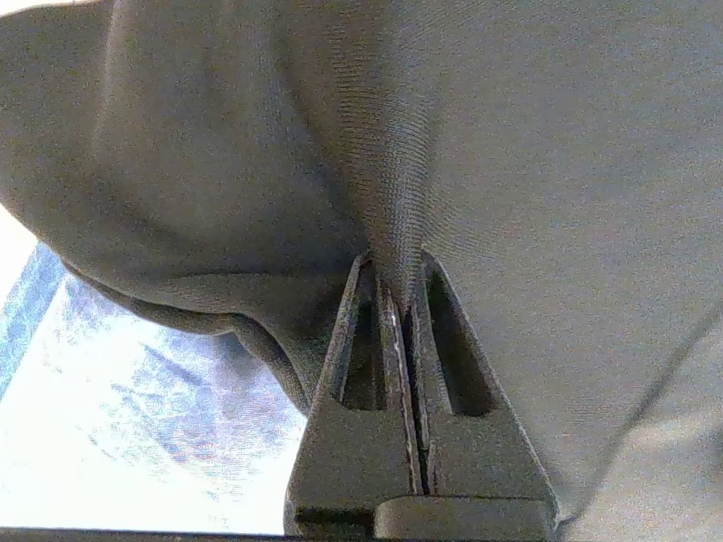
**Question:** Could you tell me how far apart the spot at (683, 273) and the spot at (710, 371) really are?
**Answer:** 5.4 cm

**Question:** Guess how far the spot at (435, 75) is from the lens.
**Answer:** 14.0 cm

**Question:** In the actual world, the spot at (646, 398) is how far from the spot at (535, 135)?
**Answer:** 13.1 cm

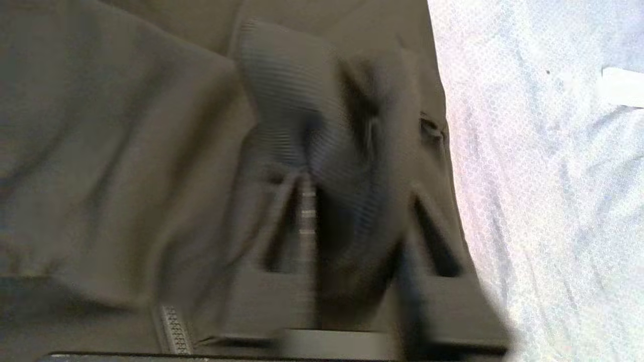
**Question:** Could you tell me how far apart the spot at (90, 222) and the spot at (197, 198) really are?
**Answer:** 6.7 cm

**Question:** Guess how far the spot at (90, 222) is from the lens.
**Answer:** 20.6 cm

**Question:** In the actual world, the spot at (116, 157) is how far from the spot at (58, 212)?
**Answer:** 4.8 cm

